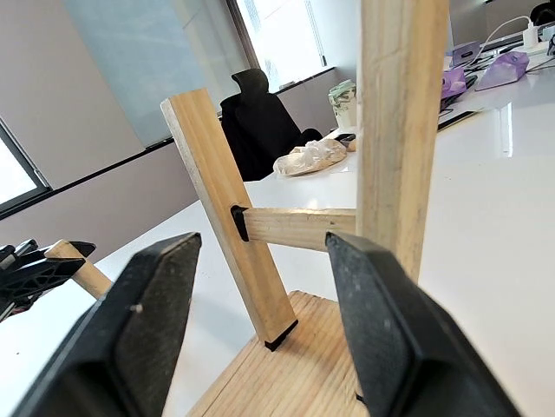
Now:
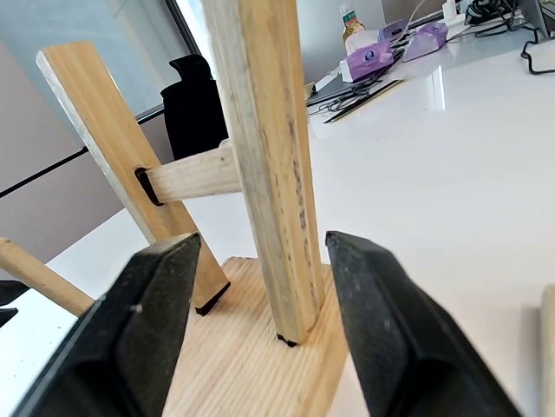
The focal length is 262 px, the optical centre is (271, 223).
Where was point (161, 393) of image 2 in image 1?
on the gripper
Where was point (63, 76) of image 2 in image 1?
[184, 122]
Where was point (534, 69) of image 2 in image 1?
out of view
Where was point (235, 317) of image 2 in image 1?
[306, 361]
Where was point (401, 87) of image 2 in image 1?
[474, 119]
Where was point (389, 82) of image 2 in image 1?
[461, 113]
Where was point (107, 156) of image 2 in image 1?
[211, 195]
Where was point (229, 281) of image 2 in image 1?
[296, 319]
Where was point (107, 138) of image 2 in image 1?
[213, 179]
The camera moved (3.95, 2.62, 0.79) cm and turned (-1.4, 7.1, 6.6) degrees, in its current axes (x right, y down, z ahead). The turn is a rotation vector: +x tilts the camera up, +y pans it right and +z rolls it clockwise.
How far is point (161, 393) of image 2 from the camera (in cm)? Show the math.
Same point in image 1: it moves with the camera, so can't triangulate
Estimated depth ≈ 7.2 cm
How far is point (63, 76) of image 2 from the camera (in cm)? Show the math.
Same point in image 1: (184, 122)
Lens distortion: small
With the camera's turn undone = (184, 122) rotated by (1.4, -7.1, -6.6) degrees = (133, 122)
Shift in x = 133 - 63 = 70 px
Pixels from centre = 133 - 271 = -138 px
Depth = (focal length * move right - pixels from centre * move ahead) / shift = (262 * 3.95 - (-138) * 0.79) / 70 = (1034.9 - (-109.02)) / 70 = 1143.92 / 70 = 16.3 cm
